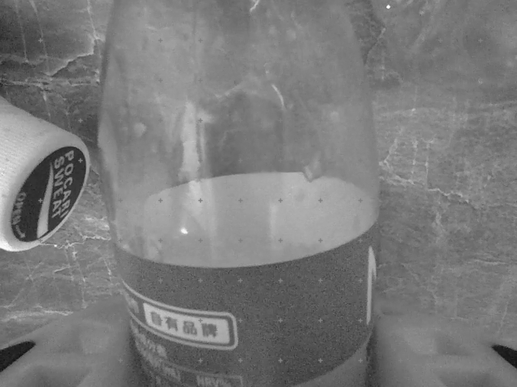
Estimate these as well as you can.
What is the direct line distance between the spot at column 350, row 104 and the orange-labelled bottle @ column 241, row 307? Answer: around 62mm
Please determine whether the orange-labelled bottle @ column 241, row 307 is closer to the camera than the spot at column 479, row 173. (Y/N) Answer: Y
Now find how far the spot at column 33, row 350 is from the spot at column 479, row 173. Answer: around 122mm
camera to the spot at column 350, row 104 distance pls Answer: around 86mm
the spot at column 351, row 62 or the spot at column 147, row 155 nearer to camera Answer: the spot at column 147, row 155
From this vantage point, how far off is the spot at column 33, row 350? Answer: around 61mm
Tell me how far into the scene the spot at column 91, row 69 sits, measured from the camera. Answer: around 95mm
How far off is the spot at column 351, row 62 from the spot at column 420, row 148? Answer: around 34mm
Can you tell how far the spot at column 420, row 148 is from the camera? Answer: around 95mm
